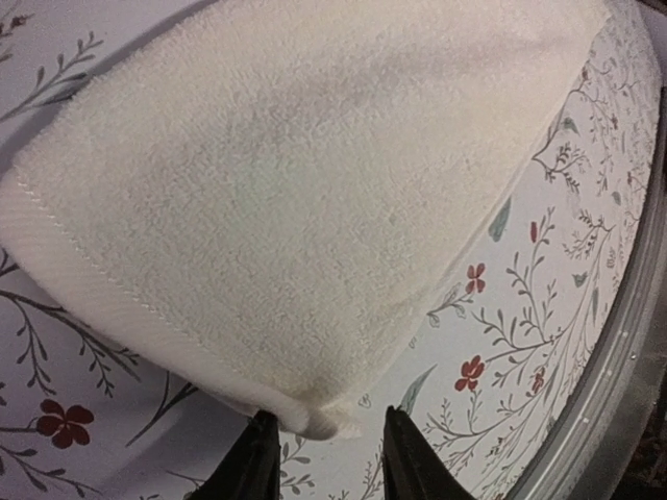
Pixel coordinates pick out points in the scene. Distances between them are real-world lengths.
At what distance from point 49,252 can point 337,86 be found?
10.0 centimetres

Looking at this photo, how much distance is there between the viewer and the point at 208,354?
0.310 feet

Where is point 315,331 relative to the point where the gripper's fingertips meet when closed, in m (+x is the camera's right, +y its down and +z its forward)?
(-0.005, -0.024, 0.016)

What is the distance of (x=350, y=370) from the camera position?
11.8 cm

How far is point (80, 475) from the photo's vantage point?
0.077m

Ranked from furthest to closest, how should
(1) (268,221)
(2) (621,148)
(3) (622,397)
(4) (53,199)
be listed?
(3) (622,397)
(2) (621,148)
(1) (268,221)
(4) (53,199)

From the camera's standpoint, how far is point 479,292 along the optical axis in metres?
0.150

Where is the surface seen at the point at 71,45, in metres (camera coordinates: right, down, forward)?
(-0.074, -0.057, 0.072)

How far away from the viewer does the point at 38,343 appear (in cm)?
7.3

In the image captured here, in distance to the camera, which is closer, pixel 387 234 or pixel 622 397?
pixel 387 234

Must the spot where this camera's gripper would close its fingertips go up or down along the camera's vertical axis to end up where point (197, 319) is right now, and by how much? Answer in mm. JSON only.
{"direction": "up", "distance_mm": 31}

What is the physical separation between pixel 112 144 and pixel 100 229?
0.074 feet

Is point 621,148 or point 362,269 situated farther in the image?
point 621,148

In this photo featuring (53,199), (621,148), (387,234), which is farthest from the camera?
(621,148)

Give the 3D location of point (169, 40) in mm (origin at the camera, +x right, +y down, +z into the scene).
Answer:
(-47, -60, 85)

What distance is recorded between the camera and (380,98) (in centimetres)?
11.7

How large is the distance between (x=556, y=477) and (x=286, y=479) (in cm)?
28.5

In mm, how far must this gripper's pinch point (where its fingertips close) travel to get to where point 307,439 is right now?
28

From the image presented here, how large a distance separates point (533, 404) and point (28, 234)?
0.261 m

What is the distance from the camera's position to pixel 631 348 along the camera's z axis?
0.299m

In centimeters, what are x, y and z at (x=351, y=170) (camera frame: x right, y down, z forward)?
(0.7, -2.4, 11.3)

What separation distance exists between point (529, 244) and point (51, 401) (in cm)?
21.4

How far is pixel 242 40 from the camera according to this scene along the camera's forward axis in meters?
0.095

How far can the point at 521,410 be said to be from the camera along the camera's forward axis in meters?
0.180

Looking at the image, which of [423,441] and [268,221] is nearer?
[423,441]

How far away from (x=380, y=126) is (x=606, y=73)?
296 mm

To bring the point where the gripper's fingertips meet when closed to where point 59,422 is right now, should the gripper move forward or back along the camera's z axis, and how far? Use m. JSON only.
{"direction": "back", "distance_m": 0.018}
